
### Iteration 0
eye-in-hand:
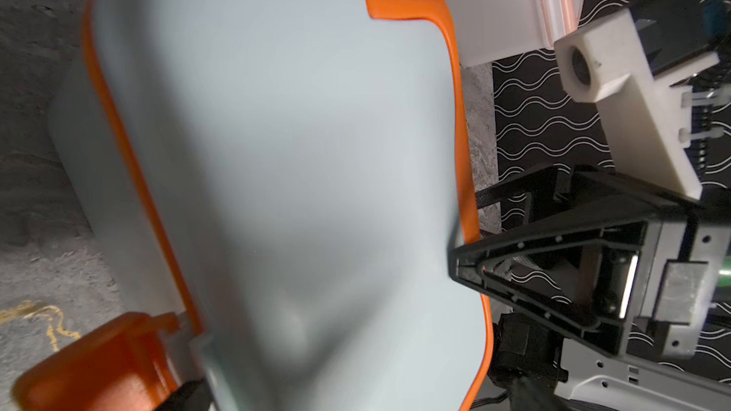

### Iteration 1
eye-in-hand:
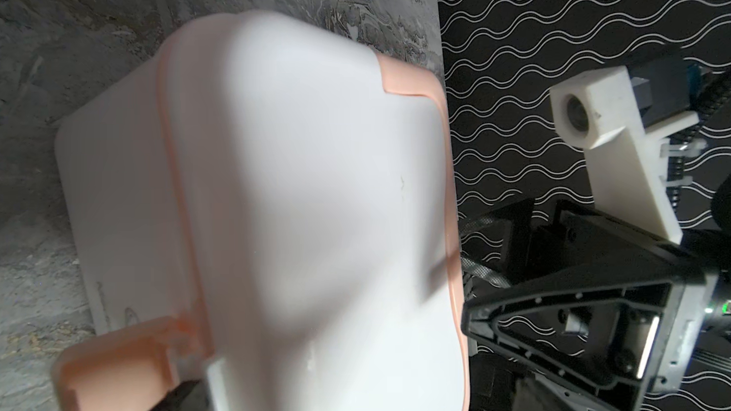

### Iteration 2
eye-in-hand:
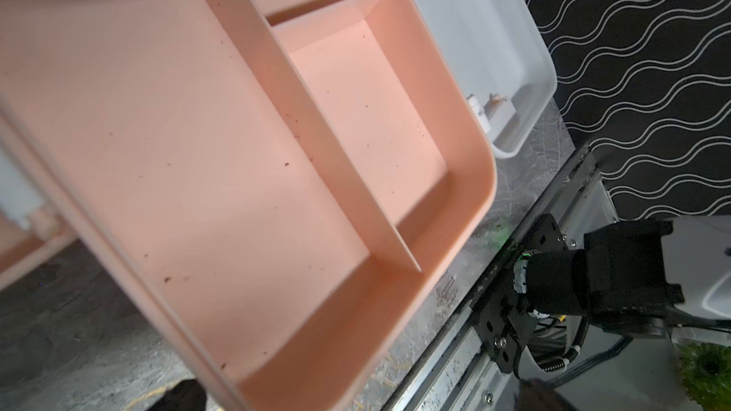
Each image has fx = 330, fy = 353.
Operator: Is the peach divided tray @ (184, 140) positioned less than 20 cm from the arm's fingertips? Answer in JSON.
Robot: {"answer": true}
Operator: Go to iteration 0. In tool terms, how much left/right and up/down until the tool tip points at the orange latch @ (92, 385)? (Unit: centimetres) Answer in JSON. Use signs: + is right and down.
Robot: {"right_cm": -6.9, "down_cm": -1.3}
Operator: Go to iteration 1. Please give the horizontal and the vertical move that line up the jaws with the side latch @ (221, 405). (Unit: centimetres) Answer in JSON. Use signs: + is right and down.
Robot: {"right_cm": -4.2, "down_cm": 0.2}
